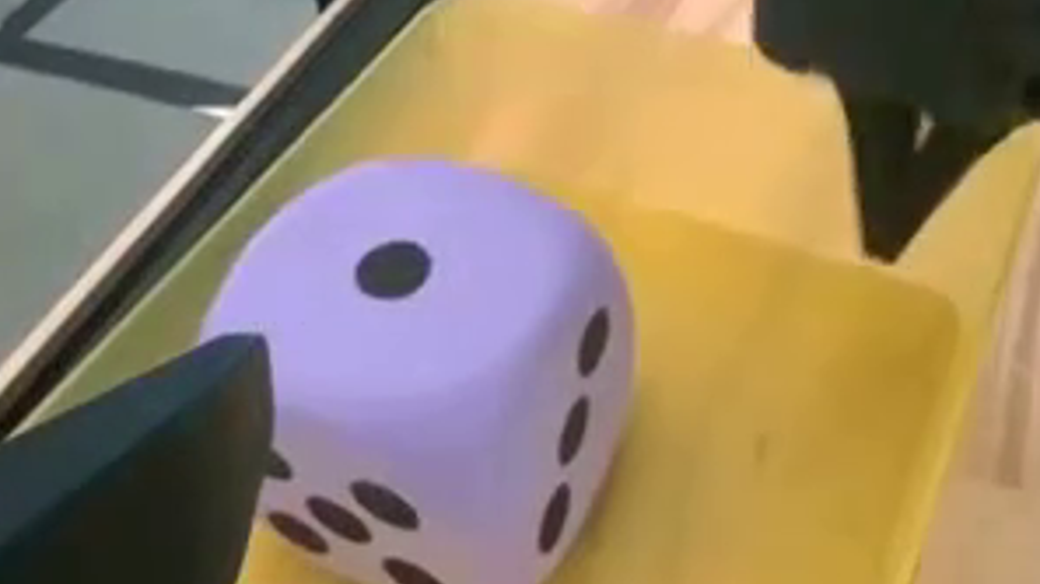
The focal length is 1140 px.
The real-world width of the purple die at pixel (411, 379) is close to 10.2 cm.
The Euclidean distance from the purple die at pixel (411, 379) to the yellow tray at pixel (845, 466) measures 12.9 cm.
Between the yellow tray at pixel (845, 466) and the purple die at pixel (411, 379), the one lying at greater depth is the yellow tray.
